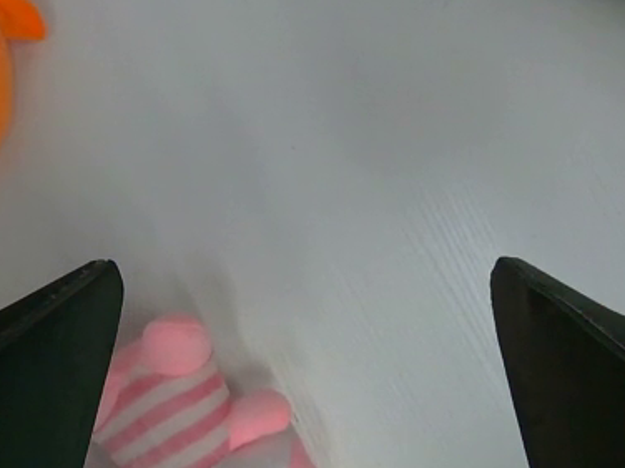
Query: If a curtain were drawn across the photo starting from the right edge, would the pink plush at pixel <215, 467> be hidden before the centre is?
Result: No
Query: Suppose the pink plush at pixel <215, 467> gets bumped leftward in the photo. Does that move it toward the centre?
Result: No
